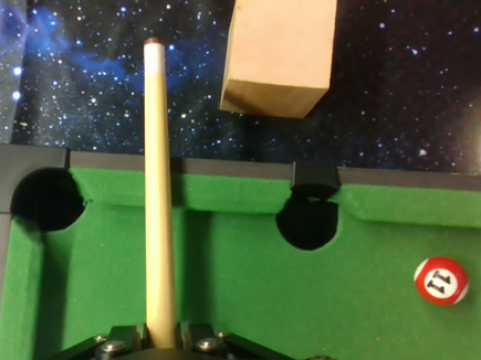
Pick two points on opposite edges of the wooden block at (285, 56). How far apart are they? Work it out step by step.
Physical span: about 5.9 cm
Edges: (226, 51), (331, 60)
Span in the image = sqrt((331 - 226)^2 + (60 - 51)^2) = 105 px
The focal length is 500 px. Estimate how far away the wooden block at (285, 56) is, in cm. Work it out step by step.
Distance from the camera = focal length * physical span / span in the image = 500 * 5.9 / 105 = 28.1 cm
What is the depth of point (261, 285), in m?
0.274
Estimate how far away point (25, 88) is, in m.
0.345
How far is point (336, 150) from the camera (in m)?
0.336
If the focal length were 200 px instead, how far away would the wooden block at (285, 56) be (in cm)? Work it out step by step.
Distance from the camera = focal length * physical span / span in the image = 200 * 5.9 / 105 = 11.2 cm
